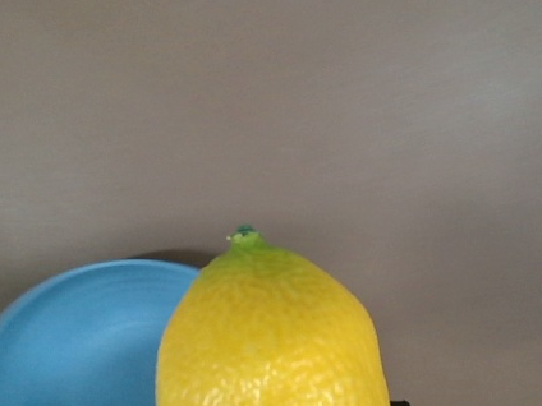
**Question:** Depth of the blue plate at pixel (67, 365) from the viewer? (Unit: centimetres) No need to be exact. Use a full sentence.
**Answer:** The distance from the camera to the blue plate at pixel (67, 365) is 29 cm.

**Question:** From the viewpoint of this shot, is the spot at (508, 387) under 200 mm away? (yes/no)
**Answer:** no

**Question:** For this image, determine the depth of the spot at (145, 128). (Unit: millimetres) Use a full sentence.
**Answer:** The distance between the lens and the spot at (145, 128) is 294 mm.

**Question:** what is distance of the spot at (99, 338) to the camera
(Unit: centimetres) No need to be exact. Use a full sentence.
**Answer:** The distance from the camera to the spot at (99, 338) is 29 cm.

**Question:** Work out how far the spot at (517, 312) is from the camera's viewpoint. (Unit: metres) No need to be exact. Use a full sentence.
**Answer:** From the lens, the spot at (517, 312) is about 0.28 m away.

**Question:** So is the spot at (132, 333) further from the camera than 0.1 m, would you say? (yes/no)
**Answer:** yes

